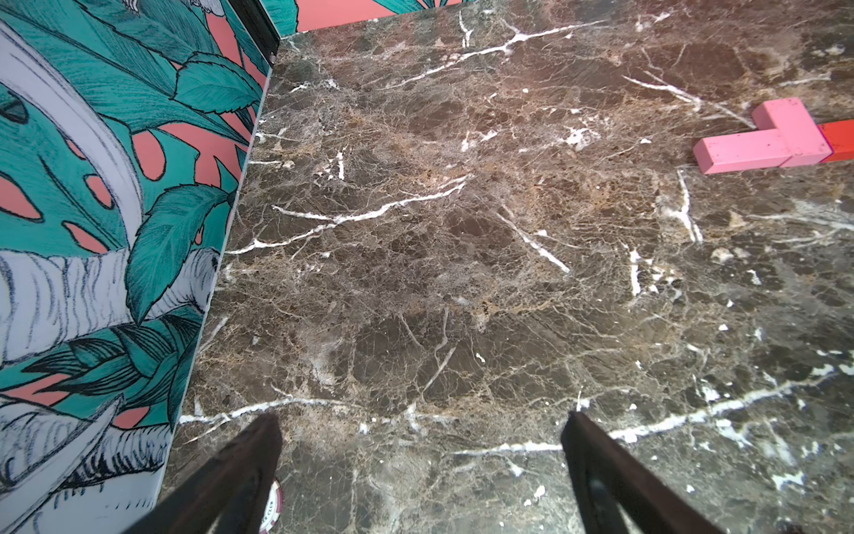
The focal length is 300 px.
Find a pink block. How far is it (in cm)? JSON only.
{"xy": [748, 151], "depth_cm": 26.7}
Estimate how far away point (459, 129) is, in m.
0.35
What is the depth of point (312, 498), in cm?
24.2
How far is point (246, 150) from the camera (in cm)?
46.1
